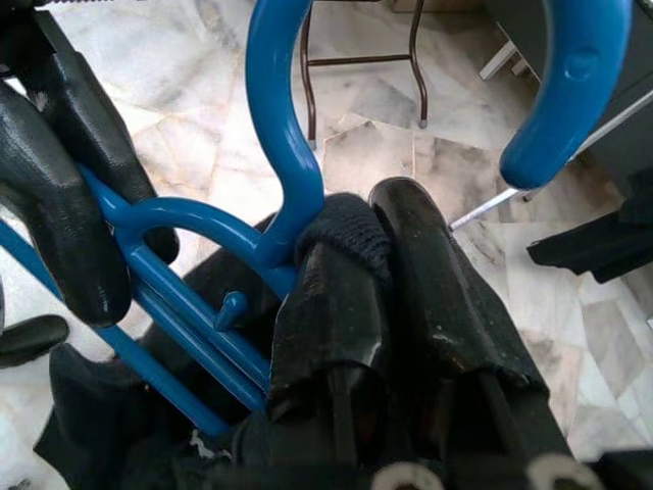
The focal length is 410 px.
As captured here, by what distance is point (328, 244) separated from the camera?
0.227 ft

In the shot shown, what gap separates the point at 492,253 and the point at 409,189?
48.21 inches

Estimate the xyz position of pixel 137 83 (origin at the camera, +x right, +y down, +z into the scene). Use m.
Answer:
(-0.470, -0.385, 1.001)

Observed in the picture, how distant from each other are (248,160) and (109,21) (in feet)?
1.645

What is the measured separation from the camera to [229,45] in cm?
114.4

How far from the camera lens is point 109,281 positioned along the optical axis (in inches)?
4.73

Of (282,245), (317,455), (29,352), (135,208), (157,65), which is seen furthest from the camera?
(157,65)

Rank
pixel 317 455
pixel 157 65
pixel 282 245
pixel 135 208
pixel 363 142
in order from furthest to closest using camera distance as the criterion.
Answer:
pixel 363 142, pixel 157 65, pixel 135 208, pixel 282 245, pixel 317 455

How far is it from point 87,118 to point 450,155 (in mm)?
1293

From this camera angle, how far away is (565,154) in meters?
0.076

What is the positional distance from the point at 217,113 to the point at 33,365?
26.77 inches

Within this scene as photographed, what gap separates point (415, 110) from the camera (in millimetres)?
1338

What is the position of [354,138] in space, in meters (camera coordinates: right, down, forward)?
(0.074, -0.293, 1.181)

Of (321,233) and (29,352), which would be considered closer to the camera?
(321,233)

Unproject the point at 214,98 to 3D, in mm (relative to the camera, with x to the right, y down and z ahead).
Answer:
(-295, -367, 1061)

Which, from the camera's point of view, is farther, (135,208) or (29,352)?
(29,352)

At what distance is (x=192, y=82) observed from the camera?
3.461 feet

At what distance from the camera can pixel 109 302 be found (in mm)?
122

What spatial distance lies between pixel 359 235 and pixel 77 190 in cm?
8.8

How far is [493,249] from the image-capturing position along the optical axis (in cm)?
122.5

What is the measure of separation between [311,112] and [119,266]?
101.6cm

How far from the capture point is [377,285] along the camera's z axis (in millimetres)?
63

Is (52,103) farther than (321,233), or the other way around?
(52,103)
